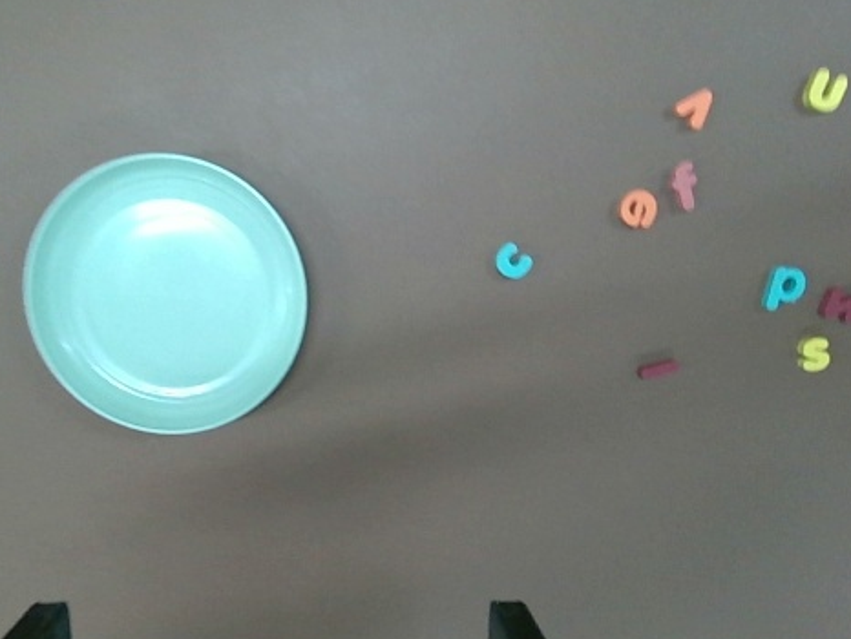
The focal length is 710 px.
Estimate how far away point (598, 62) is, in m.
0.488
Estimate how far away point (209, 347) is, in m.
0.520
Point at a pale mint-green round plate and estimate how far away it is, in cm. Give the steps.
Position in the image: (165, 276)
Endpoints: (24, 293), (305, 293)
Span in the image = 305 - 24 = 281 px
True span ≈ 19.7 cm
Depth = focal length × true span / span in the image = 710 × 19.7 / 281 = 49.8 cm
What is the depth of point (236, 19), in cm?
48.2
